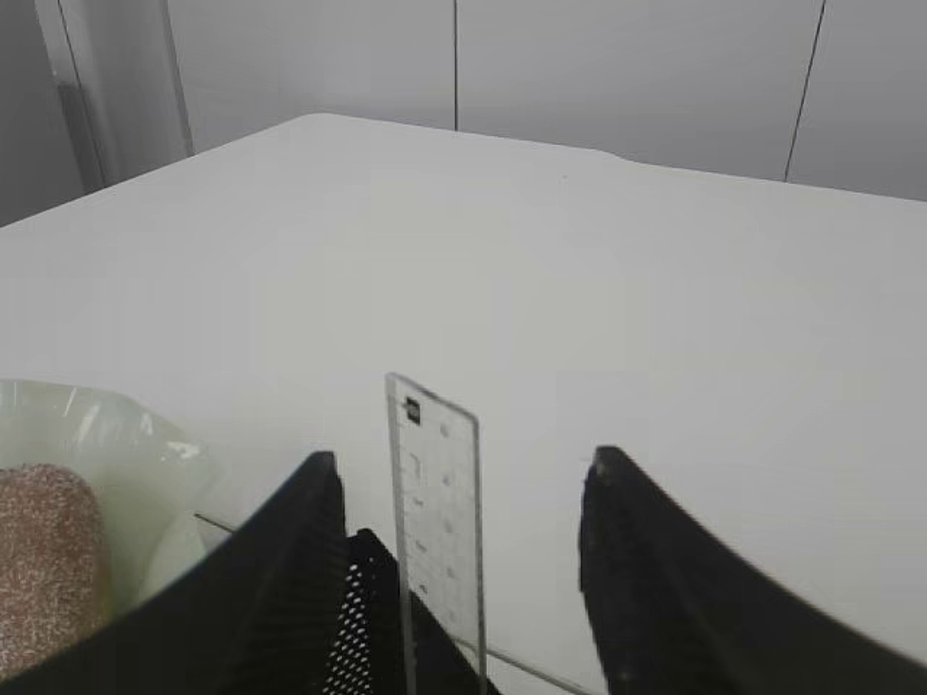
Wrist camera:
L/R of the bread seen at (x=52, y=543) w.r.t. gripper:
left
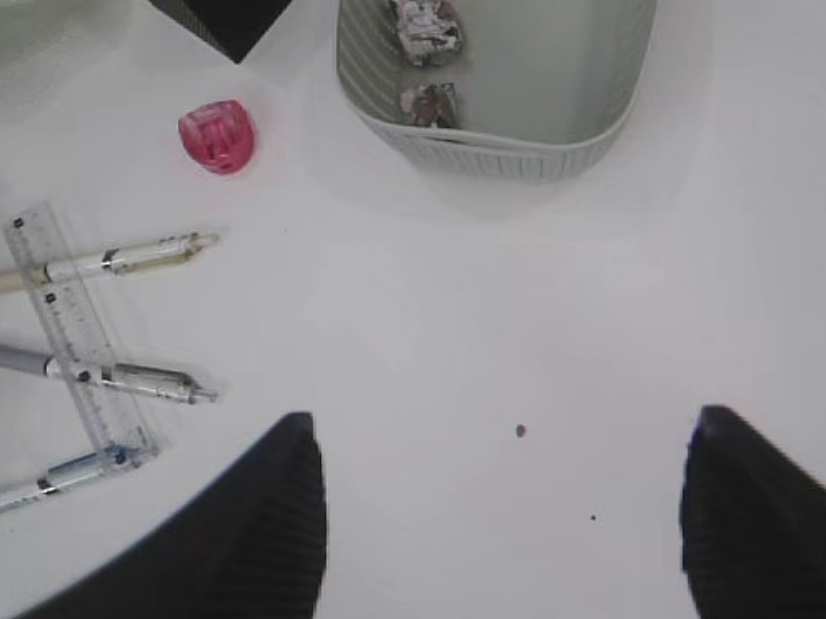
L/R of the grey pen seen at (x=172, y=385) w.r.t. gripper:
left
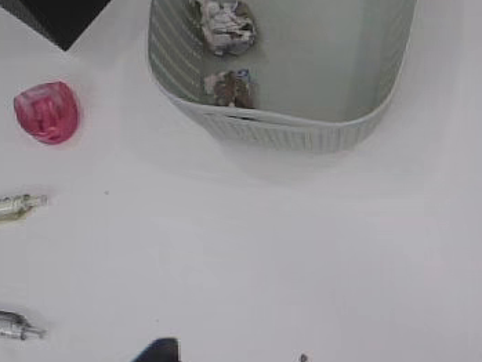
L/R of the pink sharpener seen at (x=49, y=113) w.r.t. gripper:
left
